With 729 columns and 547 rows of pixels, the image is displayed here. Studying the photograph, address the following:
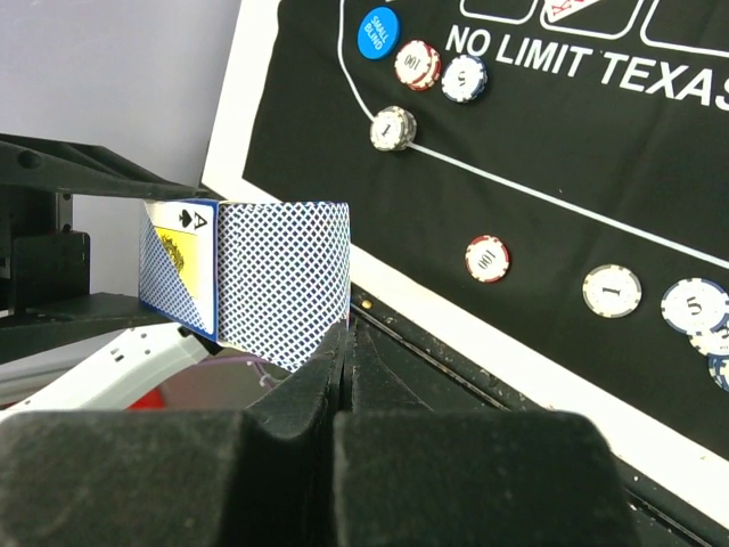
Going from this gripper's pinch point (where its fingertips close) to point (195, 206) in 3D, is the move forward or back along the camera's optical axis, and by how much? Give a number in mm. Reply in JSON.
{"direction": "forward", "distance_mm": 60}

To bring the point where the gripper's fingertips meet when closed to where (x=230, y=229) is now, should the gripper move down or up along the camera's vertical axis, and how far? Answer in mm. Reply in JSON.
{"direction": "up", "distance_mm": 40}

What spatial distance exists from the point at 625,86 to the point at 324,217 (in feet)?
0.956

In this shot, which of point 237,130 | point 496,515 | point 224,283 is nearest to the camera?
point 496,515

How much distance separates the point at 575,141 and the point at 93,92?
0.569 m

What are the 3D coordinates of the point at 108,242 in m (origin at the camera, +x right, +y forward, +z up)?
(-0.390, 0.668, 0.051)

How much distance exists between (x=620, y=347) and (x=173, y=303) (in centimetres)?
32.1

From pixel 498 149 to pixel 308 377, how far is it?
0.350m

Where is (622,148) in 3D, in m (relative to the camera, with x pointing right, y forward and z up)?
(0.193, 0.336, 0.096)

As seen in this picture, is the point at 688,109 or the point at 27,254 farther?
the point at 688,109

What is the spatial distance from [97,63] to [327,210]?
554mm

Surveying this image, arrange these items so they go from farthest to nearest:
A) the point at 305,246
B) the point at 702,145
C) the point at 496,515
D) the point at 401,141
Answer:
the point at 401,141
the point at 702,145
the point at 305,246
the point at 496,515

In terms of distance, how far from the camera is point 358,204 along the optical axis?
495mm

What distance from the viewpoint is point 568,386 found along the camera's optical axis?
371 mm

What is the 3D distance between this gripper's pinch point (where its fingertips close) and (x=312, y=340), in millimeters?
27

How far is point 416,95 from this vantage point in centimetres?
44.1

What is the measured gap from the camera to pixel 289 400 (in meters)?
0.086

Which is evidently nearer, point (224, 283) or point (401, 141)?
point (224, 283)

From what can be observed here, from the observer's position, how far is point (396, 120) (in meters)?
0.430

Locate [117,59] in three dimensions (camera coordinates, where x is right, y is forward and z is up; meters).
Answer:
(-0.319, 0.565, 0.276)

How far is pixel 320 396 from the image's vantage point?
88 mm

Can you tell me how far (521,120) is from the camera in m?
0.380

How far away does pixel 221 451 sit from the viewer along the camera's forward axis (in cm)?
3.3

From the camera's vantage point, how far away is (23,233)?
0.730 feet

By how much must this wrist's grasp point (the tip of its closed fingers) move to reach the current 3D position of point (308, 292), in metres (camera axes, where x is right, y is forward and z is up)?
(-0.017, 0.023, 0.013)

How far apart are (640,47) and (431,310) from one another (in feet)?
0.897

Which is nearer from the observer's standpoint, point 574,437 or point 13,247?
point 574,437
